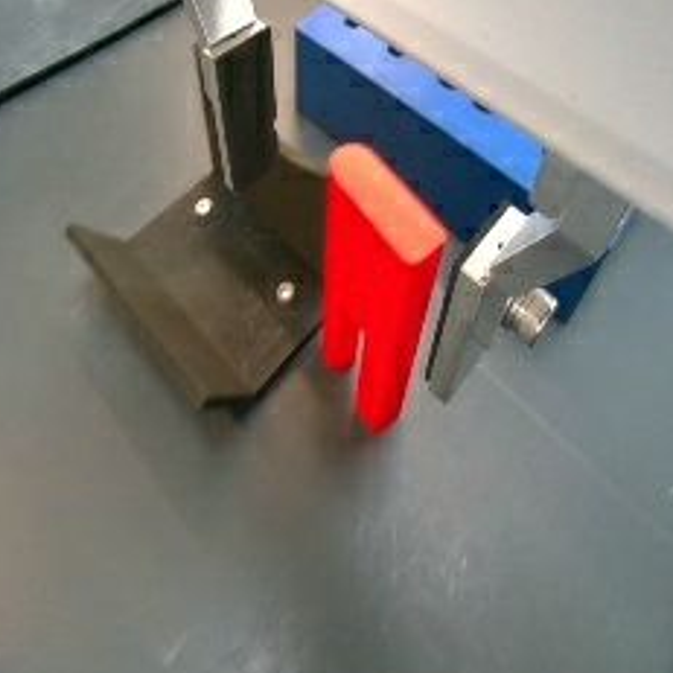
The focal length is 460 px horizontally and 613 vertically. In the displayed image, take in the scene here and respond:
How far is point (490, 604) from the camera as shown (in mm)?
205

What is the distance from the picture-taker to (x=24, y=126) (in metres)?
0.33

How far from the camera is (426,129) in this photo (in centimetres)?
28.0

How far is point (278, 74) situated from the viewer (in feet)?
1.23

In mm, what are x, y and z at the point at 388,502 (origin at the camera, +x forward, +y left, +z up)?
(223, -26, -61)

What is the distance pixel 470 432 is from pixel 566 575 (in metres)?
0.07

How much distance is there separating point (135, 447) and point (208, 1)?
0.17 meters

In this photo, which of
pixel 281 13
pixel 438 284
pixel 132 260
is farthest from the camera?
pixel 281 13

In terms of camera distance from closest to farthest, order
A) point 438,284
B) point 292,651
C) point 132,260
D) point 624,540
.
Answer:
1. point 292,651
2. point 624,540
3. point 132,260
4. point 438,284

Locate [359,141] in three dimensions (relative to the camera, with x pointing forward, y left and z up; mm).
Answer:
(325, -16, 104)

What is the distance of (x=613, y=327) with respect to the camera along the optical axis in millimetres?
277

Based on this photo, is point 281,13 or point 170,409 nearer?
point 170,409

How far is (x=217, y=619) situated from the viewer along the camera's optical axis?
0.644 ft

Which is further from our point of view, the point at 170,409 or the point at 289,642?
the point at 170,409

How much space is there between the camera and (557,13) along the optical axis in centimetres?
6.2

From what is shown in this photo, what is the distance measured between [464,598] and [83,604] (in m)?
0.17

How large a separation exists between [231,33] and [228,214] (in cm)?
15.6

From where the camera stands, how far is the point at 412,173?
30.5 centimetres

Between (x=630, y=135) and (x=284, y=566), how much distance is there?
0.19 meters

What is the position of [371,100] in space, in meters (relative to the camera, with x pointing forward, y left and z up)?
(0.300, -0.023, 0.116)

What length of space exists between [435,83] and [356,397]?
0.16m

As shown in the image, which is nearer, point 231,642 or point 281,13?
point 231,642

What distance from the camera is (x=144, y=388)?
0.24 meters
